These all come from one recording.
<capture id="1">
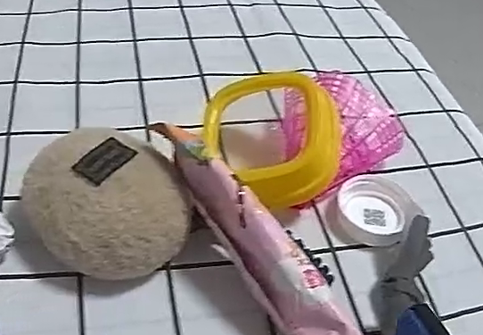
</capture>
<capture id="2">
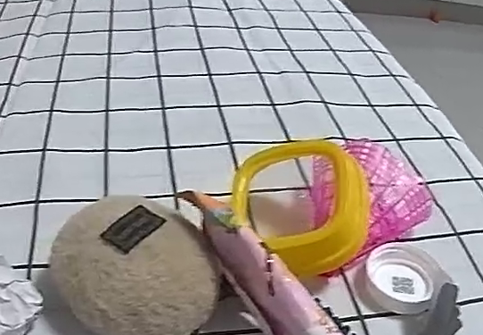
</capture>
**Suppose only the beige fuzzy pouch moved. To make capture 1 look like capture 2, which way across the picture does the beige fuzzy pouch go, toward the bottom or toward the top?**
toward the bottom

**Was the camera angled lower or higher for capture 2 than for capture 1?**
higher

